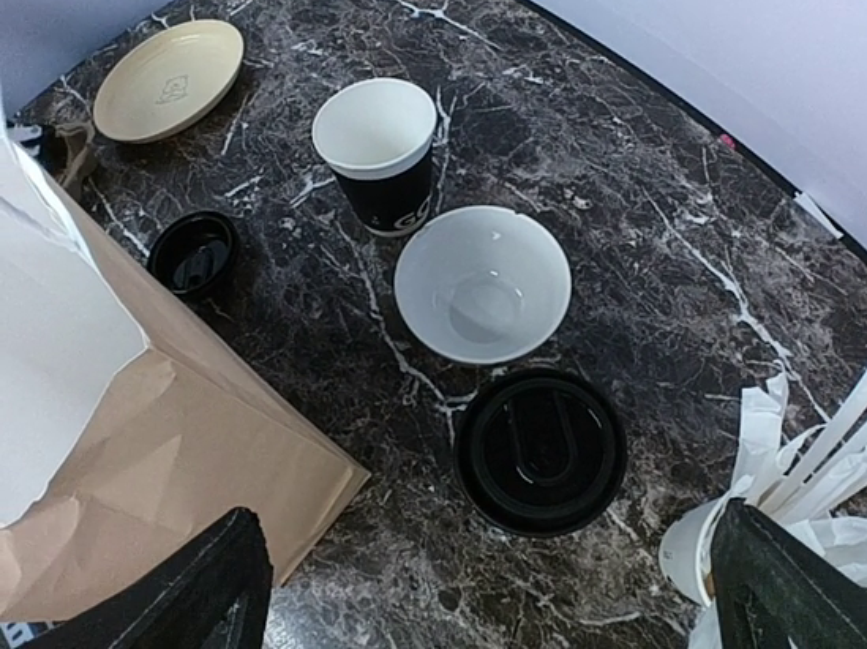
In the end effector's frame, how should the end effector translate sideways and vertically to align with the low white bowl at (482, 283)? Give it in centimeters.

Left: 0.8 centimeters, down: 9.7 centimeters.

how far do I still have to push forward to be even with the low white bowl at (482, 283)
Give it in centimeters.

Approx. 30.2 centimeters.

